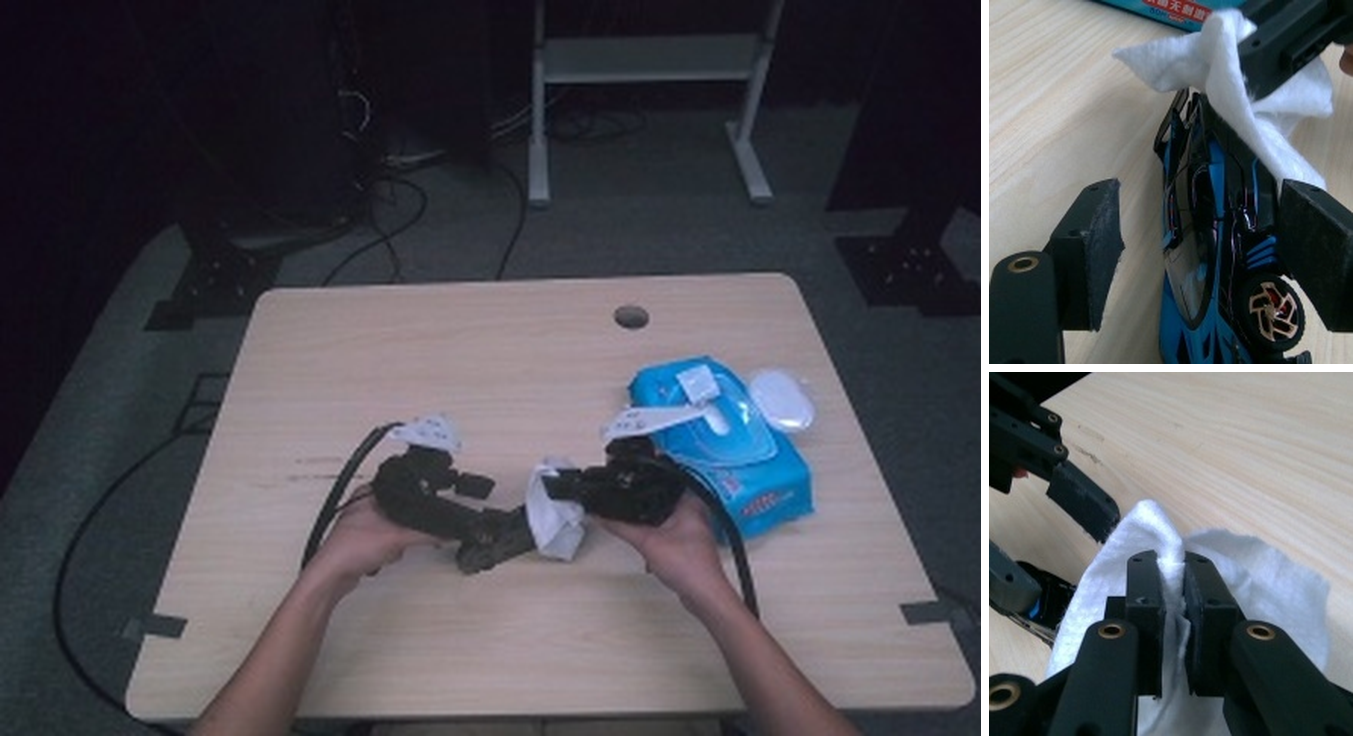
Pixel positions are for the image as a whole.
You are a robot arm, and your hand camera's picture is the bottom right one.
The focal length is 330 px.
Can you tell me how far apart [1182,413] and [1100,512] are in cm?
21.6

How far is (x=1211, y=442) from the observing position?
0.291m

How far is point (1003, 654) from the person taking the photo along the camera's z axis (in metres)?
0.199

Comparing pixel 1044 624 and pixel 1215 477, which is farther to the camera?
pixel 1215 477

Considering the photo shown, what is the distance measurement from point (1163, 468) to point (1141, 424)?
8.4cm

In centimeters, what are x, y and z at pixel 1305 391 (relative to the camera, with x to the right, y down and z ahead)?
(11.9, -14.6, 30.7)

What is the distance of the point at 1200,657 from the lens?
7.5 centimetres

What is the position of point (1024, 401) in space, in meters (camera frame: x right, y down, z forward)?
(-0.073, -0.076, 0.157)

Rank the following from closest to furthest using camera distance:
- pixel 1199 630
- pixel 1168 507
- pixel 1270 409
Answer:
pixel 1199 630
pixel 1168 507
pixel 1270 409

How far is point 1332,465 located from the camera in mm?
242

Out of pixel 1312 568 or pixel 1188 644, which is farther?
pixel 1312 568

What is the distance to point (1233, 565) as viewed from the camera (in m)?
0.118

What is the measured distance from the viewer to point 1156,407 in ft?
1.156

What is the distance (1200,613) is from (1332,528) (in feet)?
0.540

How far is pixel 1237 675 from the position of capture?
0.068 m

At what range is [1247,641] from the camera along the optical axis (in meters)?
0.065

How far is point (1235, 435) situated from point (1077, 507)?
0.593ft

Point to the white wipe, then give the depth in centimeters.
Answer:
(1237, 577), 11.6 centimeters
